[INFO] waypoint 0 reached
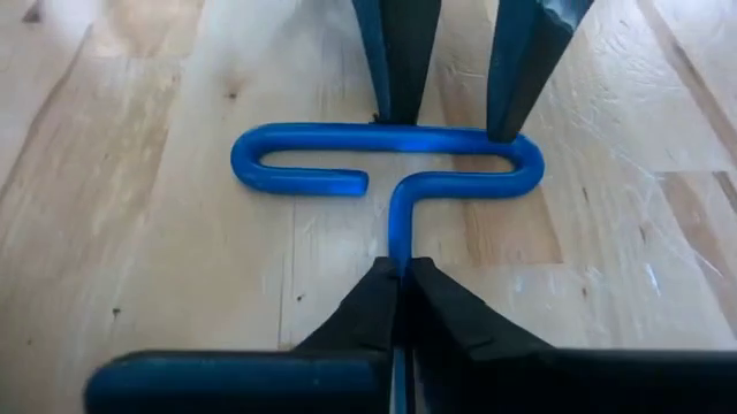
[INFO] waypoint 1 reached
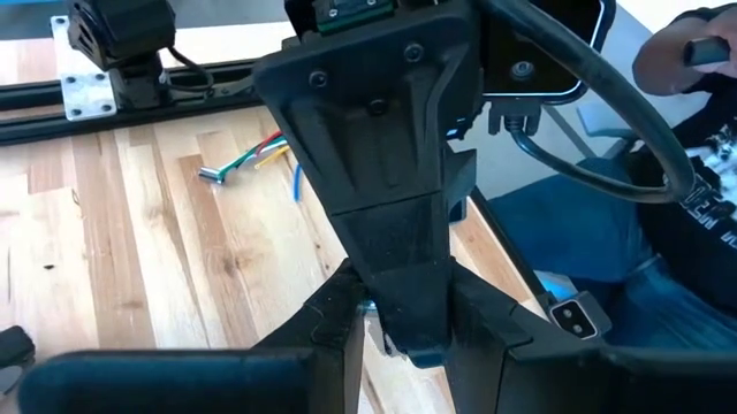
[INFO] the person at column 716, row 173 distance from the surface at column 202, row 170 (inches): 30.2
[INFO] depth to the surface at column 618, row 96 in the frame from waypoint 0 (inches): 5.2
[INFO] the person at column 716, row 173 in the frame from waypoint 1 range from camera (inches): 23.3
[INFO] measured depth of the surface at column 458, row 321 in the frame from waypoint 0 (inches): 2.7
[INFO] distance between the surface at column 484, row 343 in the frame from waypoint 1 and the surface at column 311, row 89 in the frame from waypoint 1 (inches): 2.5
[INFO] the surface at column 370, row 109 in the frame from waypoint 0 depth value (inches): 5.2
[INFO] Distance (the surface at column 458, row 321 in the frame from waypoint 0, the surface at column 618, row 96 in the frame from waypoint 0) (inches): 4.5
